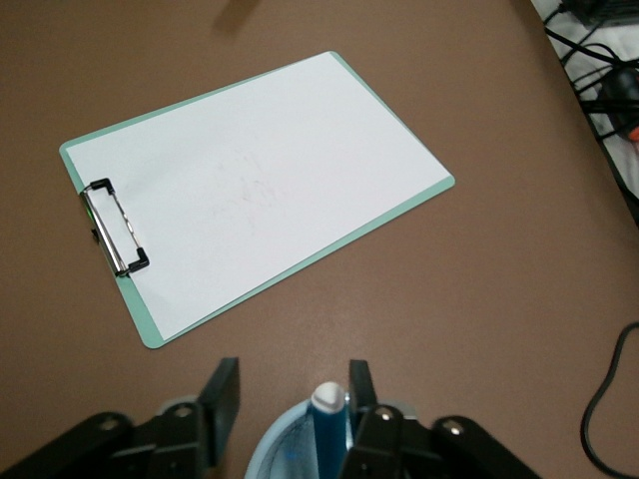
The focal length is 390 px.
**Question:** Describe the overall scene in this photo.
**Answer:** A clipboard holding white paper lies on a brown surface, seen from above. Black gripper fingers reach in from the bottom edge, with a blue, white-tipped object and a light blue round item between them. Dark cables are visible along the right side.

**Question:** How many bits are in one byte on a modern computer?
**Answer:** Eight bits

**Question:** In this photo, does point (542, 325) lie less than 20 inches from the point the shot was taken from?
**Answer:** Yes.

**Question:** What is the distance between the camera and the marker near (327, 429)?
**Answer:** 6.5 inches.

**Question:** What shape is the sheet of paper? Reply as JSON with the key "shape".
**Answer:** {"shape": "rectangle"}

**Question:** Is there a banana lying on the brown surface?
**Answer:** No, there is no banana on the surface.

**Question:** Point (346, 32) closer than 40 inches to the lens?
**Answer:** Yes.

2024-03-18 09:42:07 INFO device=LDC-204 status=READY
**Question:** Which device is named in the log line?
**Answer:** LDC-204

